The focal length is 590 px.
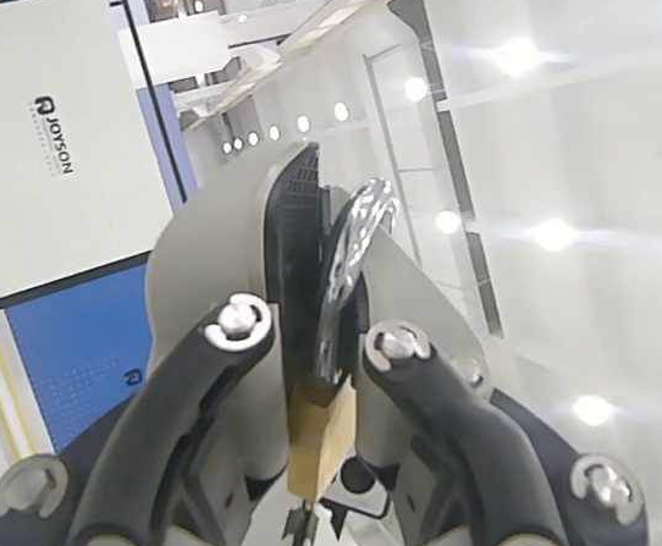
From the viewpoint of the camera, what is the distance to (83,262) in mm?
2941

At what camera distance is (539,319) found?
331.98 inches

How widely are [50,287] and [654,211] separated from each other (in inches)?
240.86

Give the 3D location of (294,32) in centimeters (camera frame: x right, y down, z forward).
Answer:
(-59.1, -393.8, 920.4)

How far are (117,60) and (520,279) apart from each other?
6.87 metres

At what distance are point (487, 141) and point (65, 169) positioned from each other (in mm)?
6360

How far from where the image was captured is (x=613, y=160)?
257.60 inches

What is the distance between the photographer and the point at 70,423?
10.225ft

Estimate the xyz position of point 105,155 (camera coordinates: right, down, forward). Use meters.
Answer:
(-1.133, -0.586, 2.876)

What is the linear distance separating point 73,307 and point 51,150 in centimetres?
79.4

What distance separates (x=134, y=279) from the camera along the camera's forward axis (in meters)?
3.04

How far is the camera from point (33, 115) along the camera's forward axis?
2.75 metres

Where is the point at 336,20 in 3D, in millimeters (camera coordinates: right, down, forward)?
(92, -4086, 9064)

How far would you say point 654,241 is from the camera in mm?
6519

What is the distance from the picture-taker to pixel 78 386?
3.08m

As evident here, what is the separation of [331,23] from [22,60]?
733.2cm

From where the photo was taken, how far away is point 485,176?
27.159ft

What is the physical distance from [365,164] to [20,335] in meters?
7.96
